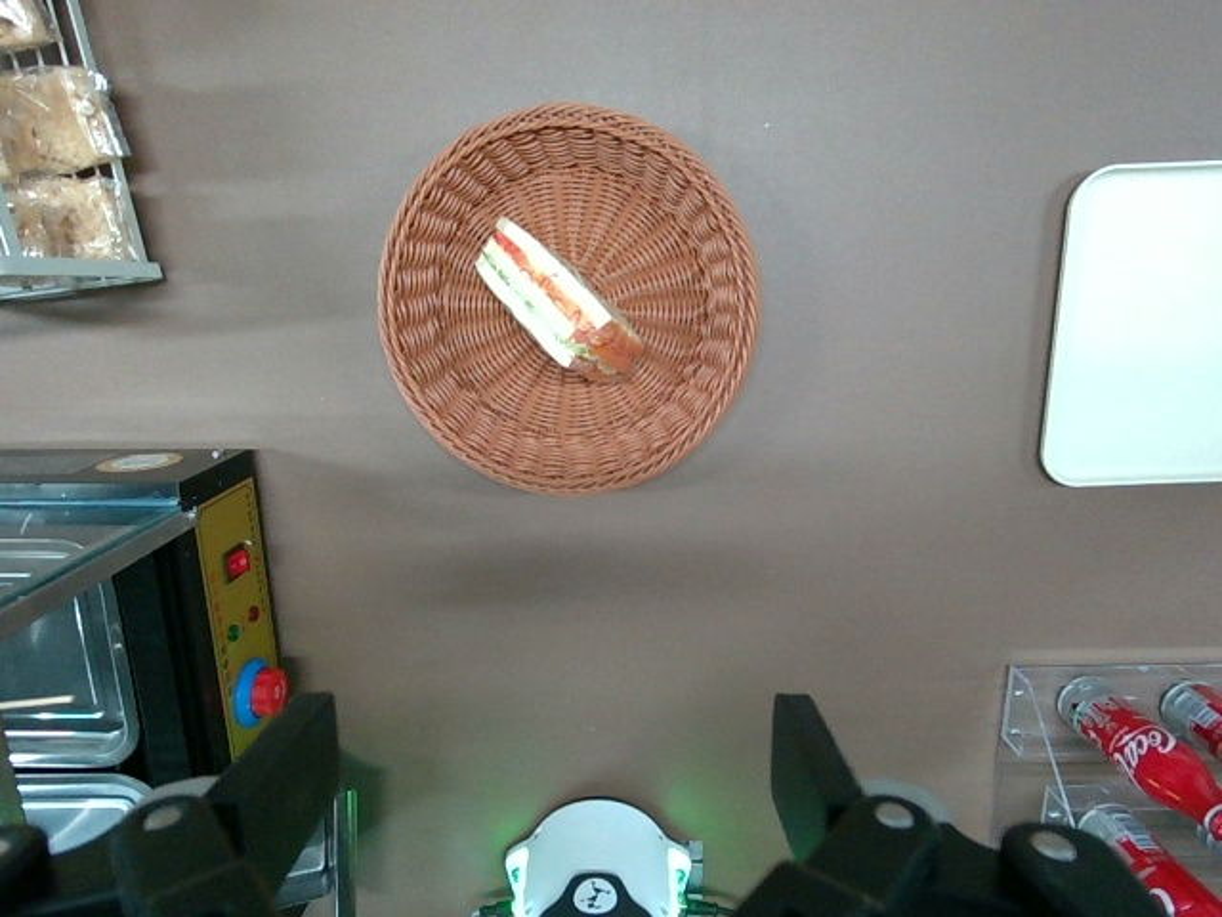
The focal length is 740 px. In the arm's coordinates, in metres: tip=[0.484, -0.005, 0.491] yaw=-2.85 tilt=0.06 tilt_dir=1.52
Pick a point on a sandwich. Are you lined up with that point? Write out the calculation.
Sandwich: at (558, 298)
Going straight down, the gripper lands at: (609, 405)
Offset right in the image ≈ -0.032 m
Offset up in the image ≈ 0.088 m
Image right, in the arm's axes = (cos(yaw), sin(yaw)) = (cos(-2.85), sin(-2.85)) = (-0.958, -0.287)
Image up, in the arm's axes = (-sin(yaw), cos(yaw)) = (0.287, -0.958)
Move = offset right * image right + offset up * image up = -0.032 * (-0.958, -0.287) + 0.088 * (0.287, -0.958) = (0.056, -0.075) m
Goal = tip + move = (0.484, -0.005) + (0.056, -0.075) = (0.540, -0.080) m
Length of the move = sqrt(0.056^2 + (-0.075)^2) = 0.094 m
Lined up (within 0.02 m)? 0.094 >= 0.02, so no
